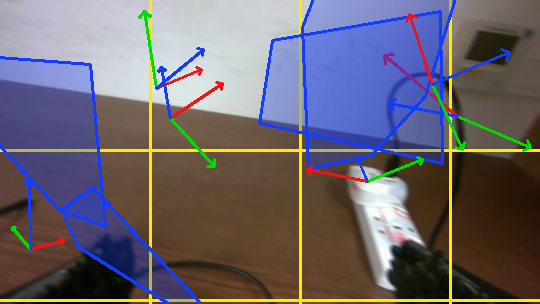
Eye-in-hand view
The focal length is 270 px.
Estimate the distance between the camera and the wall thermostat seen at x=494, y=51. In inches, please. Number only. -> 20.3
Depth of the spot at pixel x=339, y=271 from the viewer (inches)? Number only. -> 11.7
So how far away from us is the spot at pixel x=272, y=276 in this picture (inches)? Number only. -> 11.1
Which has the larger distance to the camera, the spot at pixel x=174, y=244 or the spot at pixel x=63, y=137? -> spot at pixel x=63, y=137
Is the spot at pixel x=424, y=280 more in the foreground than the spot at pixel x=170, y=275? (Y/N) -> Y
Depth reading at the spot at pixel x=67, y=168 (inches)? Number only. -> 15.1
